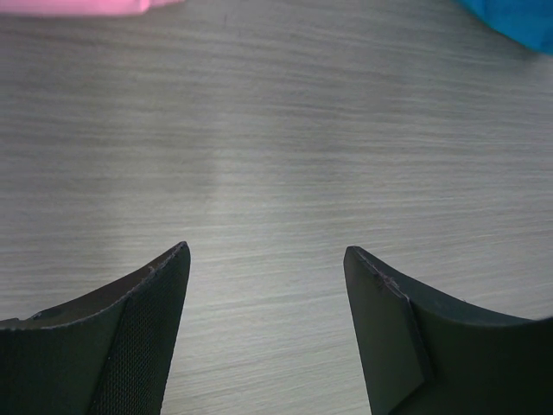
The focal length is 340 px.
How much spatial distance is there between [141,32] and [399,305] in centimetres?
28.5

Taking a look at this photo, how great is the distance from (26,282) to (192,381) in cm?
17.4

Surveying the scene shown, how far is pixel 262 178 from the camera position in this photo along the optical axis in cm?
32.4

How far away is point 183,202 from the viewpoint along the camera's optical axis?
30.3 centimetres

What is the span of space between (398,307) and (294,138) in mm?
259

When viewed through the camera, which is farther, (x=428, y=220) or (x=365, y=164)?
(x=428, y=220)

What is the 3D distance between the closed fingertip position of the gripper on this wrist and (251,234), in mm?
182

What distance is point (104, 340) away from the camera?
0.072m

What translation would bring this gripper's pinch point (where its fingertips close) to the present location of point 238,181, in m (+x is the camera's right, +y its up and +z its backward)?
(-0.033, 0.044, -0.167)

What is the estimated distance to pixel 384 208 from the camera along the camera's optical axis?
377 millimetres

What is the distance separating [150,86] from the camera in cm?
27.9

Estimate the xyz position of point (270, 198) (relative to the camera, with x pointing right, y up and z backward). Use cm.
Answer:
(-0.6, 1.1, -33.0)

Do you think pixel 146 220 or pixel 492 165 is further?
pixel 492 165

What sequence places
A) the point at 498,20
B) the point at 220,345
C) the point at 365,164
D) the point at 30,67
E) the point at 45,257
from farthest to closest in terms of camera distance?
1. the point at 498,20
2. the point at 365,164
3. the point at 220,345
4. the point at 45,257
5. the point at 30,67

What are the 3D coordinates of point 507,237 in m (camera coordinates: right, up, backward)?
(0.311, -0.038, -0.454)

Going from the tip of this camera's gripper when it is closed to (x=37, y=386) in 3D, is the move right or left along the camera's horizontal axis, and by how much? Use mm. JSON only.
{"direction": "left", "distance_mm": 37}

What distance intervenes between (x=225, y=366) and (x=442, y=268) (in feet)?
0.933

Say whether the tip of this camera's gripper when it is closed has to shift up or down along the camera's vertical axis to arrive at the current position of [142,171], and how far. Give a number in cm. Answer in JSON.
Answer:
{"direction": "up", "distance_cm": 5.0}

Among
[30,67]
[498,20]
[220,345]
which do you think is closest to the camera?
[30,67]

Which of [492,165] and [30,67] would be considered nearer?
[30,67]

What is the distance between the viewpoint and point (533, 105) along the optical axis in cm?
43.1

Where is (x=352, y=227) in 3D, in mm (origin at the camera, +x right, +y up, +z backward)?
(81, -20, -367)

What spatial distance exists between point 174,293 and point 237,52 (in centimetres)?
24.2

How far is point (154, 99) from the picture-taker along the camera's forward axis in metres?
0.281

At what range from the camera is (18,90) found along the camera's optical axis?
0.817ft

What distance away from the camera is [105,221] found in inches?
11.15

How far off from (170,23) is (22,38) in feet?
0.351
